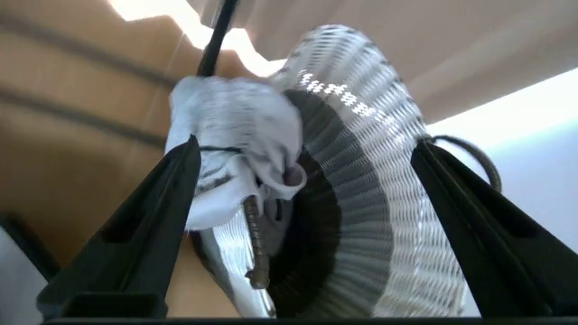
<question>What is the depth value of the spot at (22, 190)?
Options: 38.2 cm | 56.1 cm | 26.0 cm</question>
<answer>56.1 cm</answer>
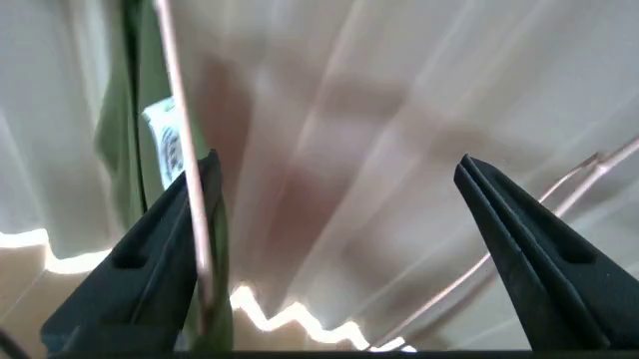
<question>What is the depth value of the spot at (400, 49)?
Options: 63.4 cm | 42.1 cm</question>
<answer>42.1 cm</answer>
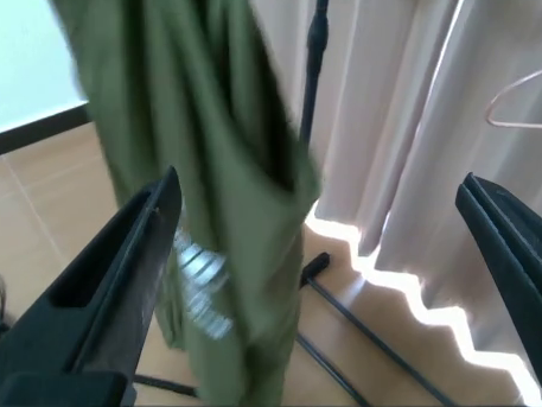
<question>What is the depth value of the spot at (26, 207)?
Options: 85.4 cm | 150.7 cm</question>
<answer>150.7 cm</answer>
